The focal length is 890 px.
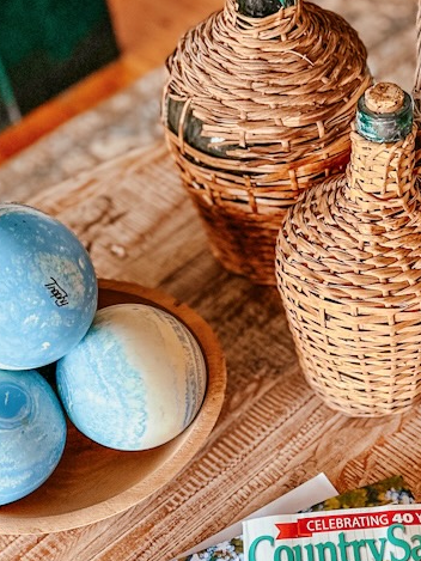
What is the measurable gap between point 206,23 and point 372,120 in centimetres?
23

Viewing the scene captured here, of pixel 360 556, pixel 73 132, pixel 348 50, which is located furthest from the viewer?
pixel 73 132

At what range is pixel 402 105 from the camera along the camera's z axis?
0.61 meters

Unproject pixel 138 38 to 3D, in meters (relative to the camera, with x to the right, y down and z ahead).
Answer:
(-0.16, -0.54, 2.16)

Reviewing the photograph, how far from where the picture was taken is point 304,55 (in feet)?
2.45

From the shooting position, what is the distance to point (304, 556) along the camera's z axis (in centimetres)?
67

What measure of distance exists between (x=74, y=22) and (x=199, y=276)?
118cm

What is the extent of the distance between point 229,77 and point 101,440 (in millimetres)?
311

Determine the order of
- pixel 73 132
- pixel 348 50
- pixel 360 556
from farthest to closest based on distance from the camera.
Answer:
1. pixel 73 132
2. pixel 348 50
3. pixel 360 556

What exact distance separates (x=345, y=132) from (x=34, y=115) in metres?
1.34

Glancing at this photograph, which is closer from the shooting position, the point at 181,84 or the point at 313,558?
the point at 313,558

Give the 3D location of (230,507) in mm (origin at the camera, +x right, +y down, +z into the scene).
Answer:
(16, 191, 735)

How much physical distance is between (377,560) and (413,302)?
20cm

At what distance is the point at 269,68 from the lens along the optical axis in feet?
2.44

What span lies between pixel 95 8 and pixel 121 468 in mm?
1446

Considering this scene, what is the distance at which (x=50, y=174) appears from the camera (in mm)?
1784

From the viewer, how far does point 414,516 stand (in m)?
0.68

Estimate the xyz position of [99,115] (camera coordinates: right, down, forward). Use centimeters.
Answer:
(-22, -32, 186)

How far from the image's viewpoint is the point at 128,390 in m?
0.70

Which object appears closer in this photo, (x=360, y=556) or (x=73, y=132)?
(x=360, y=556)

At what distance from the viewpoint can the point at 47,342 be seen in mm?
699

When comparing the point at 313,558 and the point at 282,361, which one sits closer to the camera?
the point at 313,558

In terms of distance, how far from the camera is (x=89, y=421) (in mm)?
717
